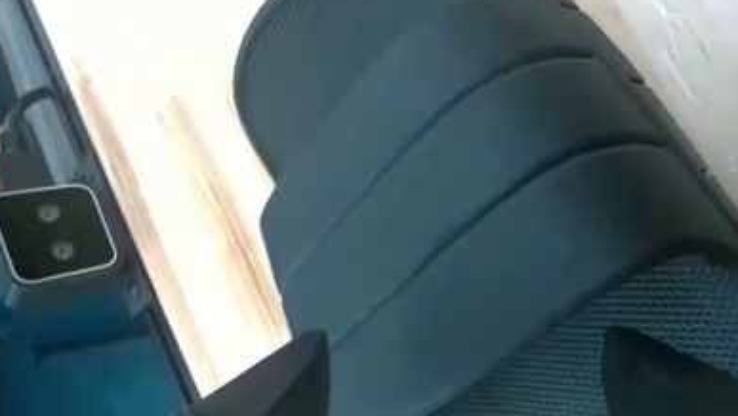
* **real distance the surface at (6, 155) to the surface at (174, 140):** 87 mm.
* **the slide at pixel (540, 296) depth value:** 104 mm.
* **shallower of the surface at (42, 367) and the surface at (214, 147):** The surface at (214, 147).
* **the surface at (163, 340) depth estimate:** 290 mm.
